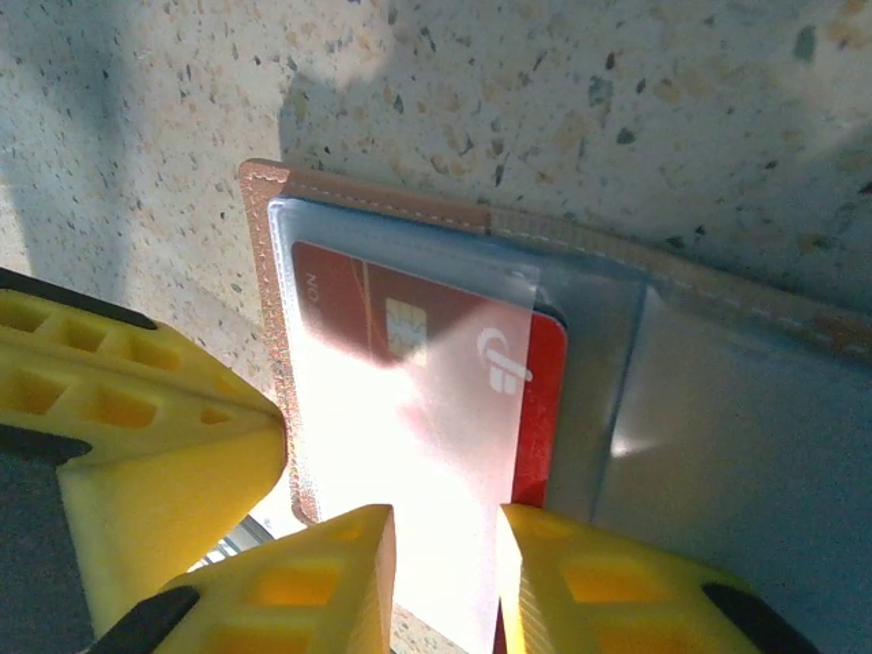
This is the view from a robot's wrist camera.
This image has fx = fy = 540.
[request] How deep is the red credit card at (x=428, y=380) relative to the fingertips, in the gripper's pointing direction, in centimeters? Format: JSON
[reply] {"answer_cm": 1.3}
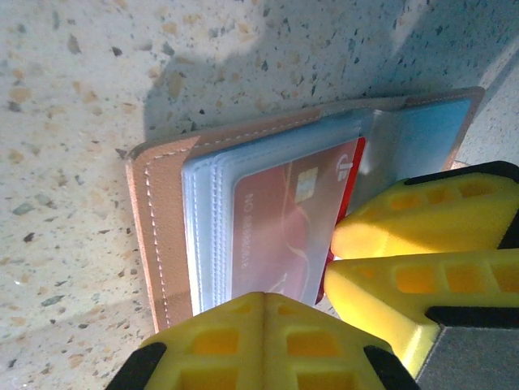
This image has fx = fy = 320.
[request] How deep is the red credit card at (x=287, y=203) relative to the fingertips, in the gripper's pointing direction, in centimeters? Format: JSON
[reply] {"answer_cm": 1.6}
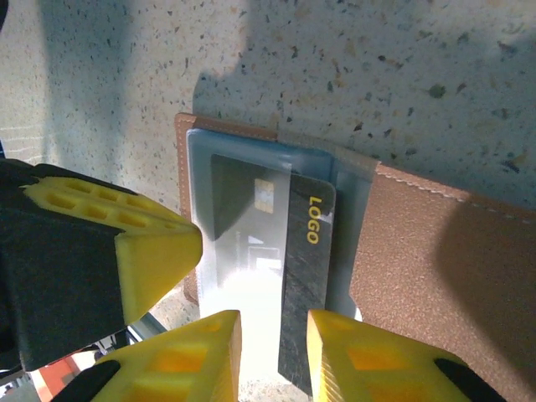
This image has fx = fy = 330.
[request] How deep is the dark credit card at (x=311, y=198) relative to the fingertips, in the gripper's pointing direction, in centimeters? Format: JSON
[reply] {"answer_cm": 2.4}
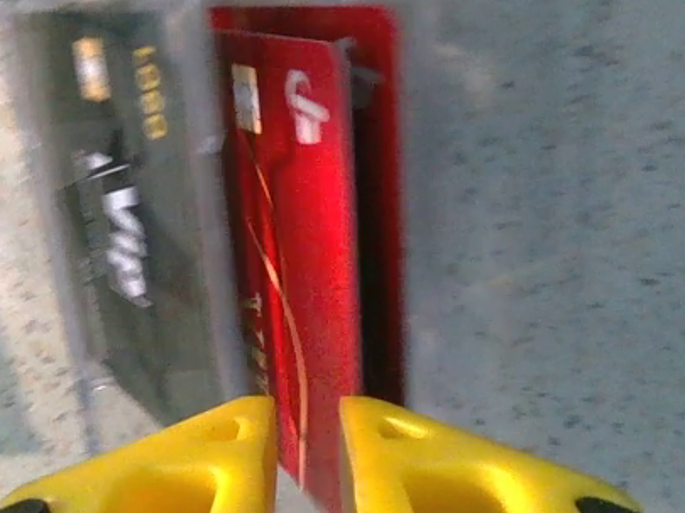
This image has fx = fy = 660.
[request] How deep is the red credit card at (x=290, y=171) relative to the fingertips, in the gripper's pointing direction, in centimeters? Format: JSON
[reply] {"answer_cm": 1.7}
